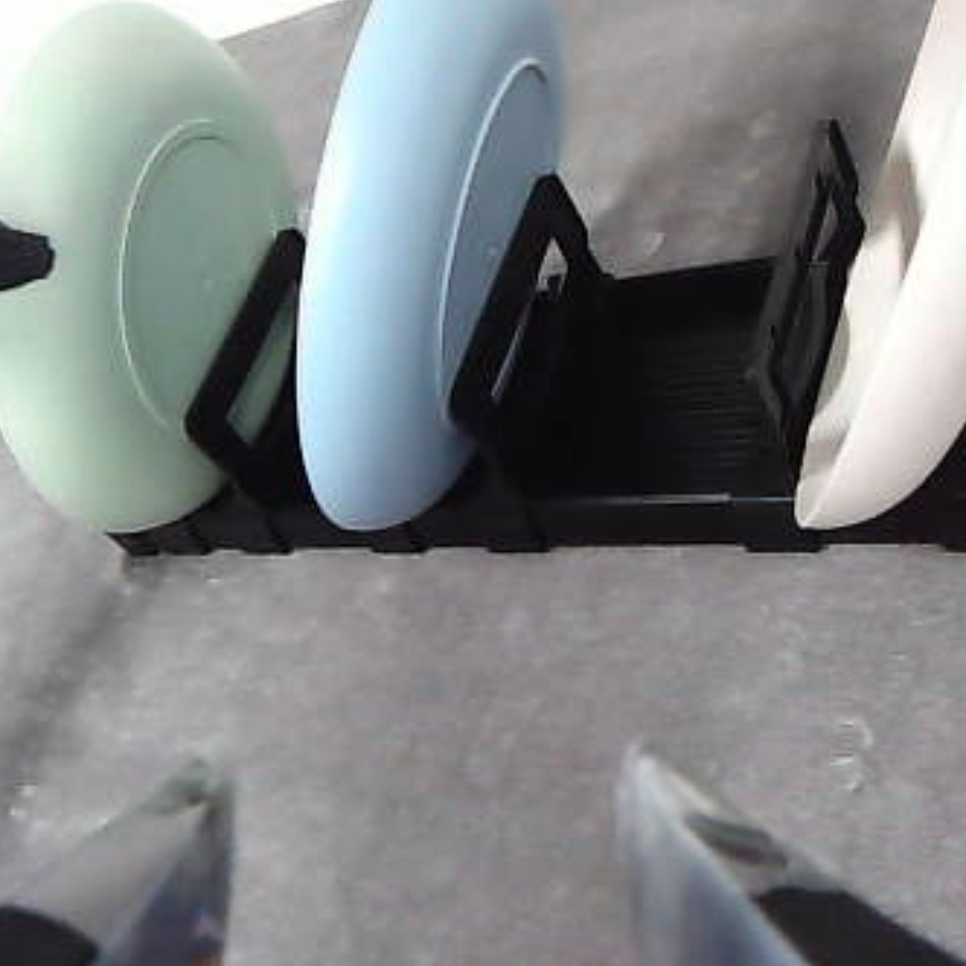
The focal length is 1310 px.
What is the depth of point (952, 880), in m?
0.329
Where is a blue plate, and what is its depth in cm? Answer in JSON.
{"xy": [446, 120], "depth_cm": 35.0}
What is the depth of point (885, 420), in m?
0.284
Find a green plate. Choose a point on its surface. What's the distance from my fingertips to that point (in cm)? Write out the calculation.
Where the fingertips would meet: pixel (432, 785), depth: about 13.4 cm
Green plate: pixel (135, 149), depth: about 45.7 cm
Forward = object depth - fingertip depth = 45.7 - 13.4 = 32.3 cm
Right of the fingertips: about -10.3 cm
Down from the fingertips: about -15.9 cm
Total distance = sqrt(forward^2 + right^2 + down^2) = sqrt(32.3^2 + (-10.3)^2 + (-15.9)^2) = 37.4 cm
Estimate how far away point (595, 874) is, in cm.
38.2
